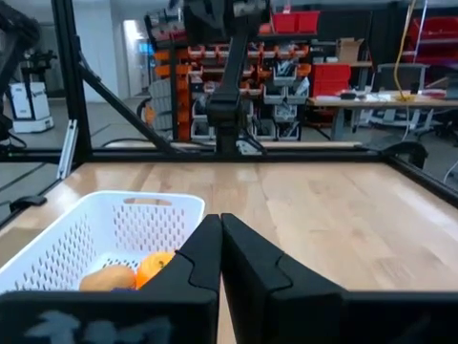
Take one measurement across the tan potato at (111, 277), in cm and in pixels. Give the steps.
Real size: about 5.5 cm
Edge pixels: (81, 281), (134, 275)
Size in the image = sqrt((134 - 81)^2 + (281 - 275)^2) = 53 px
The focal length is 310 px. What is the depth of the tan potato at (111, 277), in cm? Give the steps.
Depth = focal length * real size / size in the image = 310 * 5.5 / 53 = 32.2 cm
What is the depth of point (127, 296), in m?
0.033
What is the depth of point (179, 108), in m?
2.540
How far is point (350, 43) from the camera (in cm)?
329.2
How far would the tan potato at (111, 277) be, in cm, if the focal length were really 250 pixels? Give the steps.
Depth = focal length * real size / size in the image = 250 * 5.5 / 53 = 25.9 cm
